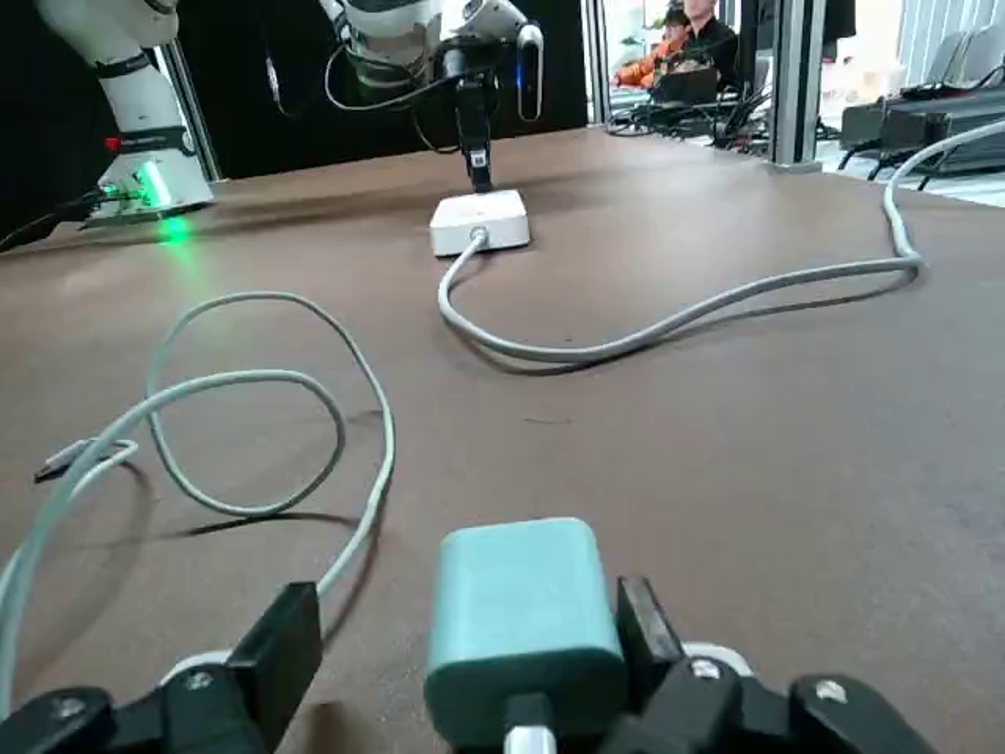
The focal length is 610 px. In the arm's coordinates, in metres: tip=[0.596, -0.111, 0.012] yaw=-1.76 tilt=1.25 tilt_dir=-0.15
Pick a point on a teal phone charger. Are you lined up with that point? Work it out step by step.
Teal phone charger: at (522, 611)
Where the gripper would land if lowered vertically: (471, 592)
Error right in the picture ≈ 0.014 m
Error up in the picture ≈ -0.021 m
Picture right, in the arm's axes = (cos(yaw), sin(yaw)) = (cos(-1.76), sin(-1.76)) = (-0.188, -0.982)
Picture up, in the arm's axes = (-sin(yaw), cos(yaw)) = (0.982, -0.188)
Move = error right × picture right + error up × picture up = 0.014 × (-0.188, -0.982) + (-0.021) × (0.982, -0.188) = (-0.023, -0.010) m
Target = tip + move = (0.596, -0.111) + (-0.023, -0.010) = (0.573, -0.121) m
Length of the move = √((-0.023)² + (-0.010)²) = 0.025 m
Lined up (within 0.02 m)? 0.025 ≥ 0.02, so no
